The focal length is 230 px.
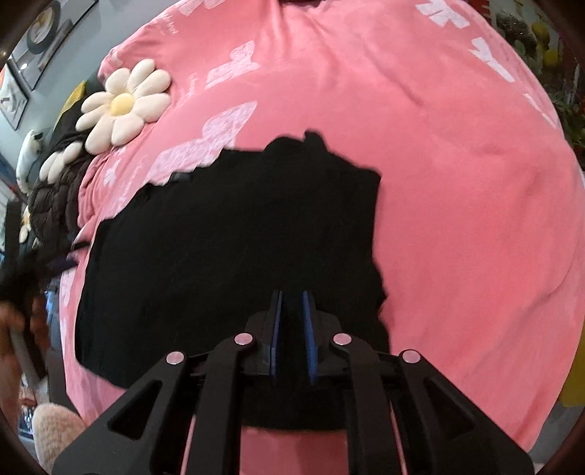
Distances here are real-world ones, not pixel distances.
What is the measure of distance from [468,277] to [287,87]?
41.4cm

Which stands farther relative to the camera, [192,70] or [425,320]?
[192,70]

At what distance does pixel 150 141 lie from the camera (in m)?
0.482

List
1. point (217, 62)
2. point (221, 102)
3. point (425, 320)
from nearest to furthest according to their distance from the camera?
point (425, 320), point (221, 102), point (217, 62)

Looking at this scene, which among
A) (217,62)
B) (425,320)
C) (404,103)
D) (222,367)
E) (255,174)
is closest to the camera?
(222,367)

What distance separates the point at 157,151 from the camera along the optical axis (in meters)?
0.380

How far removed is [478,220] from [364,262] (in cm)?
12.2

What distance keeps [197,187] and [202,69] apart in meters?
0.809

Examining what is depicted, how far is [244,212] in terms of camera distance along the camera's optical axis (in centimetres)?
17.9

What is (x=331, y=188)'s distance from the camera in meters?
0.180

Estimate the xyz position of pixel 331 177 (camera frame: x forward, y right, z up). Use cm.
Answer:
(18.5, 3.3, 5.1)

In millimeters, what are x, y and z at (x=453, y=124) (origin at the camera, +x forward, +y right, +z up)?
(211, 206, 147)

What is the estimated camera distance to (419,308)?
13.7 centimetres

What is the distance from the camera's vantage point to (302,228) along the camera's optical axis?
0.165m

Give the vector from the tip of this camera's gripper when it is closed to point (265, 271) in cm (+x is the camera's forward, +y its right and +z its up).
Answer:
(2.3, -2.0, 1.4)

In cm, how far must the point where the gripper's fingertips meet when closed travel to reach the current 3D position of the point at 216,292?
5.9

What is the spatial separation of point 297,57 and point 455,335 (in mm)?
678

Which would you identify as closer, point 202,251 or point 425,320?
point 425,320

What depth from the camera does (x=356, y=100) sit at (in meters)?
0.294

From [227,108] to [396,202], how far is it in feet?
1.144

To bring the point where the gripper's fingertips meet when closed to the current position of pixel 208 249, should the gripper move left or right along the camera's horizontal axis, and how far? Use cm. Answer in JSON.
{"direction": "left", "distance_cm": 6.7}

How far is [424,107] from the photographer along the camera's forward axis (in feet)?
0.808

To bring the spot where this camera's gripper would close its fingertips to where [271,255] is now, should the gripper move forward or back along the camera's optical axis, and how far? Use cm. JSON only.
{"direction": "forward", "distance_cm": 2.9}

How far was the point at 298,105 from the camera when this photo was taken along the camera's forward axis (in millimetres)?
304

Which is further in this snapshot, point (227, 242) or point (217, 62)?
point (217, 62)

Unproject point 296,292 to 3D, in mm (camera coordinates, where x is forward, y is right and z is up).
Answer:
(141, 2, -34)

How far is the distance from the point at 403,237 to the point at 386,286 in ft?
0.144
